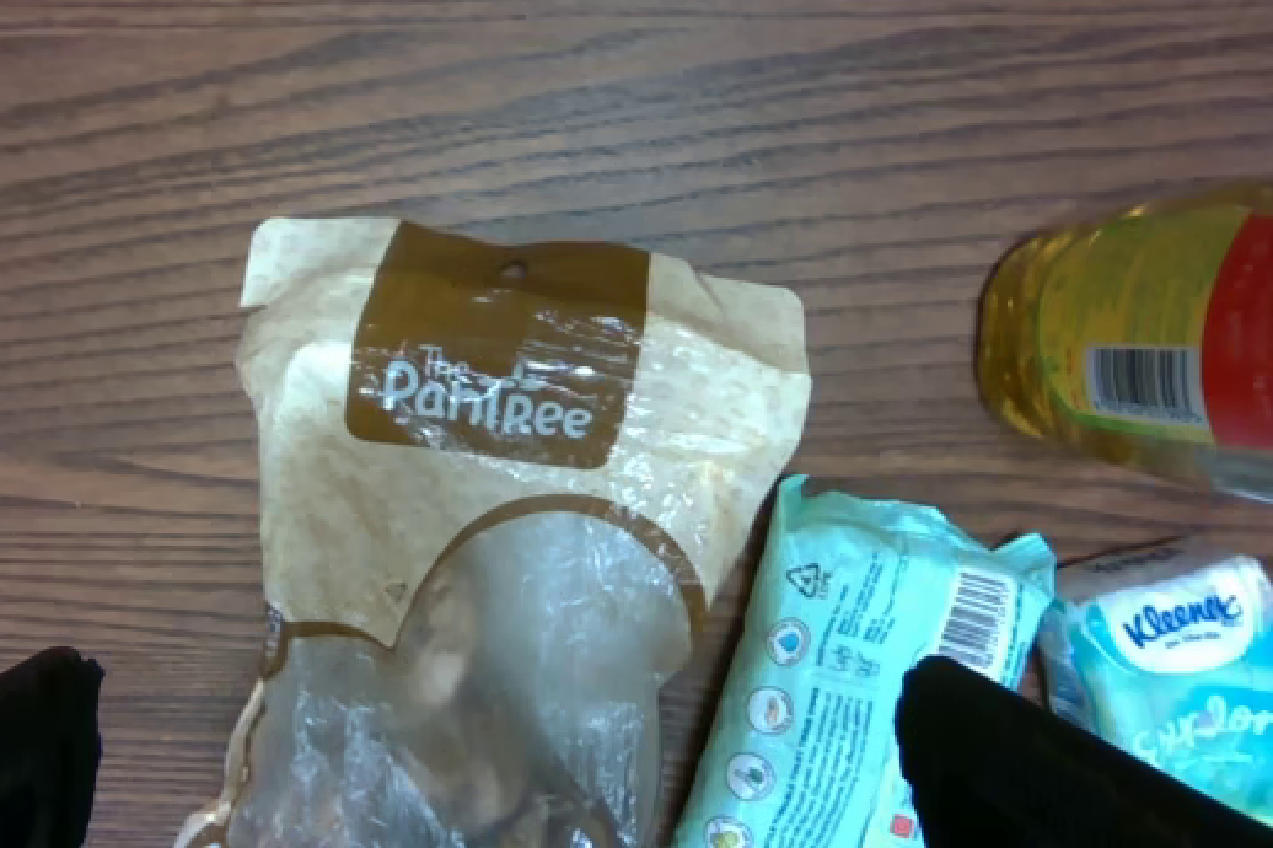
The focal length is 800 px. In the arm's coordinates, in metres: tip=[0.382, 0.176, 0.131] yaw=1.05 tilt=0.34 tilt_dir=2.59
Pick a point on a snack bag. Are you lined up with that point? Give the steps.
Snack bag: pixel (529, 401)
Spot straight below the gripper: (516, 499)
Error right in the picture ≈ 0.003 m
Error up in the picture ≈ 0.026 m
Picture right, in the arm's axes = (cos(yaw), sin(yaw)) = (cos(1.05), sin(1.05)) = (0.498, 0.867)
Picture up, in the arm's axes = (-sin(yaw), cos(yaw)) = (-0.867, 0.498)
Move = error right × picture right + error up × picture up = 0.003 × (0.498, 0.867) + 0.026 × (-0.867, 0.498) = (-0.021, 0.016) m
Target = tip + move = (0.382, 0.176) + (-0.021, 0.016) = (0.361, 0.192) m
Length of the move = √((-0.021)² + 0.016²) = 0.026 m
Lined up (within 0.02 m)? 0.026 ≥ 0.02, so no
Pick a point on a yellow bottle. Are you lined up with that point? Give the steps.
Yellow bottle: pixel (1146, 323)
Spot straight below the gripper: (516, 499)
Error right in the picture ≈ 0.131 m
Error up in the picture ≈ 0.046 m
Picture right, in the arm's axes = (cos(yaw), sin(yaw)) = (cos(1.05), sin(1.05)) = (0.498, 0.867)
Picture up, in the arm's axes = (-sin(yaw), cos(yaw)) = (-0.867, 0.498)
Move = error right × picture right + error up × picture up = 0.131 × (0.498, 0.867) + 0.046 × (-0.867, 0.498) = (0.025, 0.136) m
Target = tip + move = (0.382, 0.176) + (0.025, 0.136) = (0.407, 0.312) m
Length of the move = √(0.025² + 0.136²) = 0.138 m
Lined up (within 0.02 m)? 0.138 ≥ 0.02, so no
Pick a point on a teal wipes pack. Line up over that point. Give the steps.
Teal wipes pack: pixel (883, 591)
Spot straight below the gripper: (516, 499)
Error right in the picture ≈ 0.100 m
Error up in the picture ≈ -0.025 m
Picture right, in the arm's axes = (cos(yaw), sin(yaw)) = (cos(1.05), sin(1.05)) = (0.498, 0.867)
Picture up, in the arm's axes = (-sin(yaw), cos(yaw)) = (-0.867, 0.498)
Move = error right × picture right + error up × picture up = 0.100 × (0.498, 0.867) + (-0.025) × (-0.867, 0.498) = (0.071, 0.074) m
Target = tip + move = (0.382, 0.176) + (0.071, 0.074) = (0.453, 0.250) m
Length of the move = √(0.071² + 0.074²) = 0.103 m
Already lined up (within 0.02 m)? 0.103 ≥ 0.02, so no
